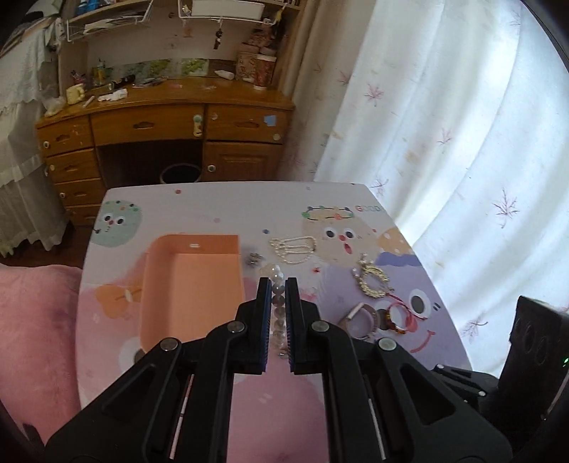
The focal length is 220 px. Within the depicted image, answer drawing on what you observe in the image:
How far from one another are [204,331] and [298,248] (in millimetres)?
213

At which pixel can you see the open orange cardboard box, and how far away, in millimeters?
(192, 285), 292 millimeters

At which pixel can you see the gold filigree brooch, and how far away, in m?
(373,281), 0.369 m

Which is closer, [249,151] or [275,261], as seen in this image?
[275,261]

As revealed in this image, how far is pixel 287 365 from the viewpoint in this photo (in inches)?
9.65

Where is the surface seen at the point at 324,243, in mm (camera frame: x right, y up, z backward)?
(86, -37, -411)

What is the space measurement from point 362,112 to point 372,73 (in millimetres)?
118

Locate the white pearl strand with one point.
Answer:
(293, 248)

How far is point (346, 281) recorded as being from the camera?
1.181ft

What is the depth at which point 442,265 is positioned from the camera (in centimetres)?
37.7

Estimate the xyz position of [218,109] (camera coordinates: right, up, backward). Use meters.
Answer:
(-0.232, 0.431, -0.724)

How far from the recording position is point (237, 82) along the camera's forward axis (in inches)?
37.12

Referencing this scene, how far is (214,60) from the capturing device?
95.3cm

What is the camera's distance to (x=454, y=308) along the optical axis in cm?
33.6

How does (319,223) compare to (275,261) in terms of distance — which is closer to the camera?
(275,261)

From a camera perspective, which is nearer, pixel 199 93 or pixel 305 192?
pixel 305 192

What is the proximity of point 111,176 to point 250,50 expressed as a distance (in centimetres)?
95.2

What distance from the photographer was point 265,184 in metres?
0.497

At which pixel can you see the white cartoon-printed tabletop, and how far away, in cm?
(221, 210), 41.0 cm

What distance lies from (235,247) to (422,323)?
0.374 metres

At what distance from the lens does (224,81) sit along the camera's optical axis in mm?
930

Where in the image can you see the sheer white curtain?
(462, 125)

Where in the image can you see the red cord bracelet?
[402, 315]
